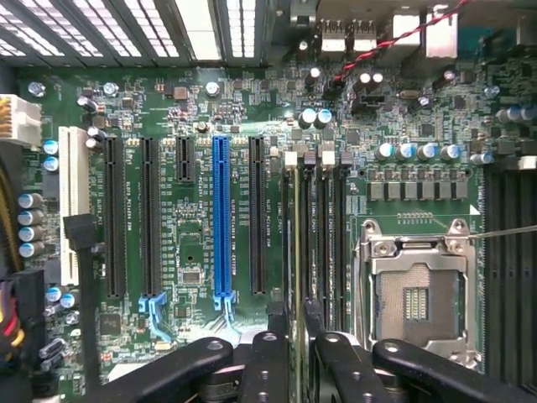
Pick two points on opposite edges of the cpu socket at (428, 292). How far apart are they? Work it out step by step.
Physical span ~ 7.5 cm
Edge pixels: (355, 294), (475, 292)
Apparent span = sqrt((475 - 355)**2 + (294 - 292)**2) = 120 px
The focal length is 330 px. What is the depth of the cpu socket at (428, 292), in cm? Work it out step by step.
Depth = focal length * physical span / apparent span = 330 * 7.5 / 120 = 20.6 cm
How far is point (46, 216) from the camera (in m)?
0.190
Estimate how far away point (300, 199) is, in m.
0.195
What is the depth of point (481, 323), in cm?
20.3
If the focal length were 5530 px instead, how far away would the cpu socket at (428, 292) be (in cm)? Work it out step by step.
Depth = focal length * physical span / apparent span = 5530 * 7.5 / 120 = 345.6 cm
